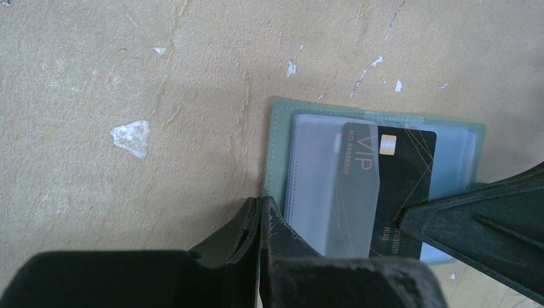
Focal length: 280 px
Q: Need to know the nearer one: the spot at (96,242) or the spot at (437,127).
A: the spot at (96,242)
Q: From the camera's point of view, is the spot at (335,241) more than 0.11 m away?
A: yes
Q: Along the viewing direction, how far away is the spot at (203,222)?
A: 0.146 m
